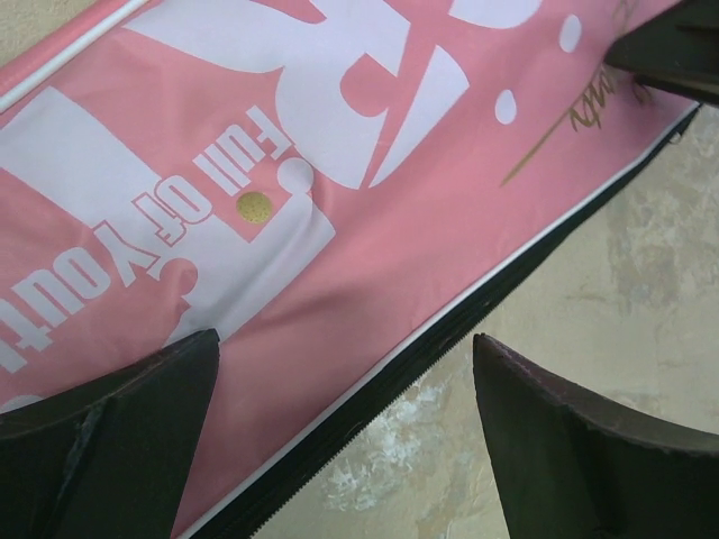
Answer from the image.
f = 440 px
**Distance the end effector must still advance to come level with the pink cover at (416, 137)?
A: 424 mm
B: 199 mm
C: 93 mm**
C: 93 mm

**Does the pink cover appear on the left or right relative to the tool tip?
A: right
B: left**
A: right

